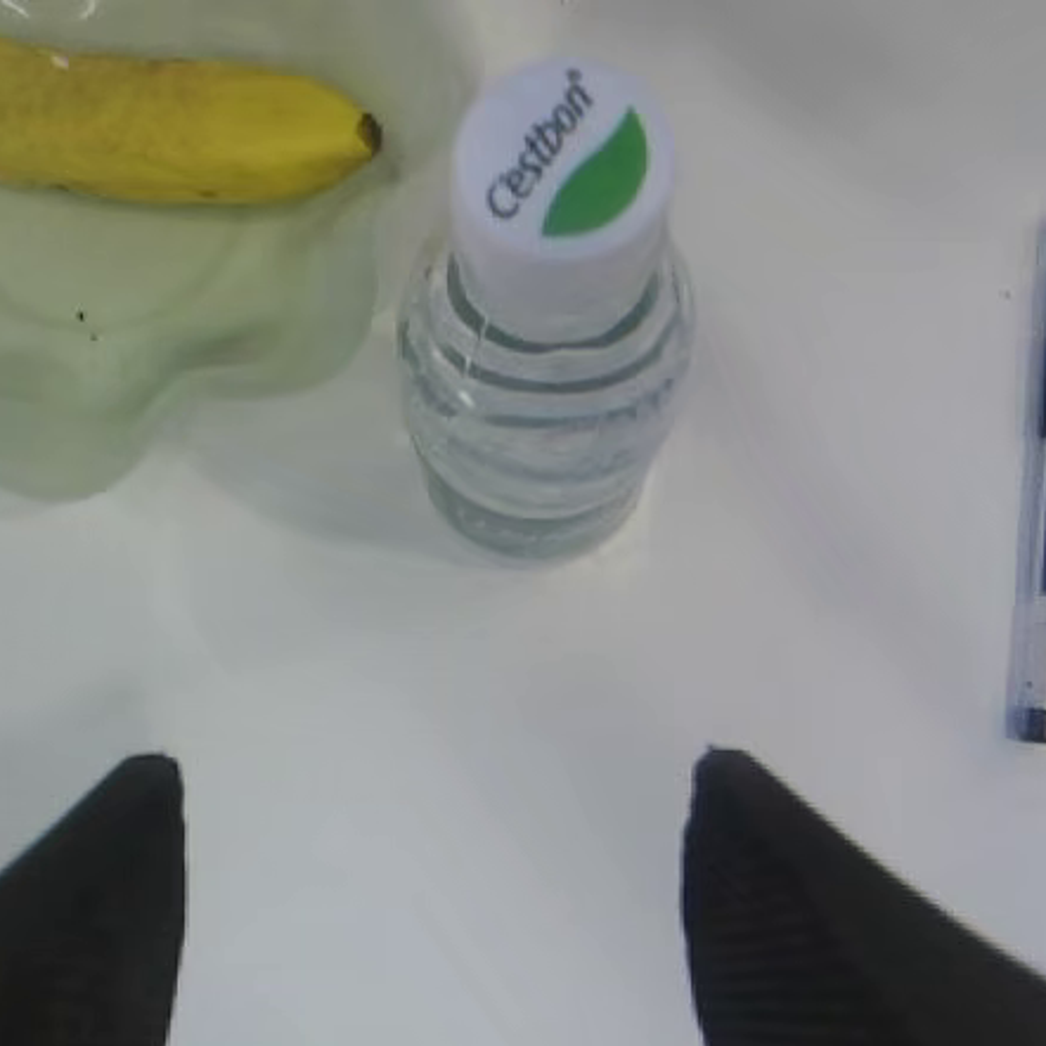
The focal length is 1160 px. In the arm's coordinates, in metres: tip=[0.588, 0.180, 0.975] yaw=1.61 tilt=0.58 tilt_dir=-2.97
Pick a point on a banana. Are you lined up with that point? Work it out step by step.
Banana: pixel (31, 105)
Going straight down, the gripper lands at: (487, 795)
Gap right in the image ≈ -0.128 m
Gap up in the image ≈ 0.192 m
Image right, in the arm's axes = (cos(yaw), sin(yaw)) = (cos(1.61), sin(1.61)) = (-0.039, 0.999)
Image up, in the arm's axes = (-sin(yaw), cos(yaw)) = (-0.999, -0.039)
Move = gap right × image right + gap up × image up = -0.128 × (-0.039, 0.999) + 0.192 × (-0.999, -0.039) = (-0.187, -0.135) m
Goal = tip + move = (0.588, 0.180) + (-0.187, -0.135) = (0.401, 0.045) m
Distance to move = √((-0.187)² + (-0.135)²) = 0.231 m
Lined up (within 0.02 m)? 0.231 ≥ 0.02, so no
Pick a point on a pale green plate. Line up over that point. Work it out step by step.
Pale green plate: pixel (8, 356)
Going straight down, the gripper lands at: (487, 795)
Gap right in the image ≈ -0.142 m
Gap up in the image ≈ 0.128 m
Image right, in the arm's axes = (cos(yaw), sin(yaw)) = (cos(1.61), sin(1.61)) = (-0.039, 0.999)
Image up, in the arm's axes = (-sin(yaw), cos(yaw)) = (-0.999, -0.039)
Move = gap right × image right + gap up × image up = -0.142 × (-0.039, 0.999) + 0.128 × (-0.999, -0.039) = (-0.122, -0.147) m
Goal = tip + move = (0.588, 0.180) + (-0.122, -0.147) = (0.466, 0.033) m
Distance to move = √((-0.122)² + (-0.147)²) = 0.191 m
Already lined up (within 0.02 m)? 0.191 ≥ 0.02, so no
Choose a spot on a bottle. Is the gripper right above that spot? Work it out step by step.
Bottle: pixel (562, 178)
Going straight down, the gripper lands at: (487, 795)
Gap right in the image ≈ 0.016 m
Gap up in the image ≈ 0.087 m
Image right, in the arm's axes = (cos(yaw), sin(yaw)) = (cos(1.61), sin(1.61)) = (-0.039, 0.999)
Image up, in the arm's axes = (-sin(yaw), cos(yaw)) = (-0.999, -0.039)
Move = gap right × image right + gap up × image up = 0.016 × (-0.039, 0.999) + 0.087 × (-0.999, -0.039) = (-0.088, 0.013) m
Goal = tip + move = (0.588, 0.180) + (-0.088, 0.013) = (0.500, 0.193) m
Distance to move = √((-0.088)² + 0.013²) = 0.089 m
Lined up (within 0.02 m)? 0.089 ≥ 0.02, so no
